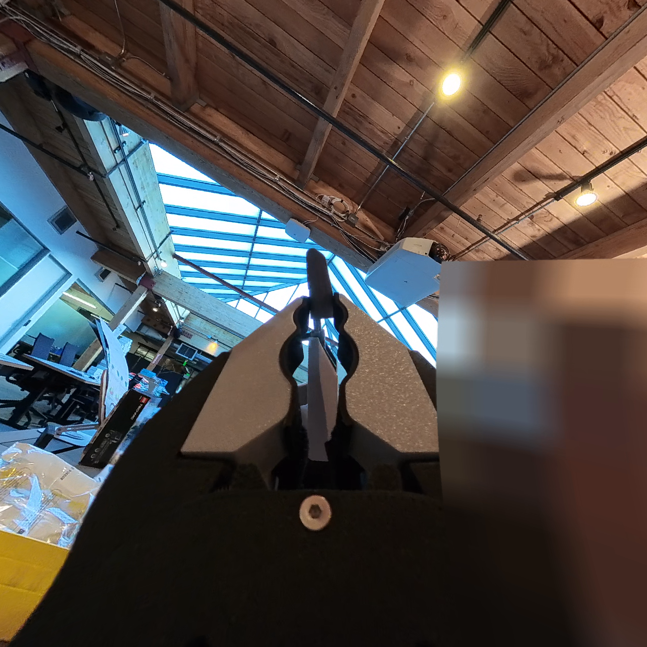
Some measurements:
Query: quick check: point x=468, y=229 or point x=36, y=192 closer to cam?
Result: point x=468, y=229
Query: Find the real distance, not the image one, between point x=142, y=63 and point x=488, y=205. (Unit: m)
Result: 3.42m
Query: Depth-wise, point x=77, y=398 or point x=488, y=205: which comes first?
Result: point x=488, y=205
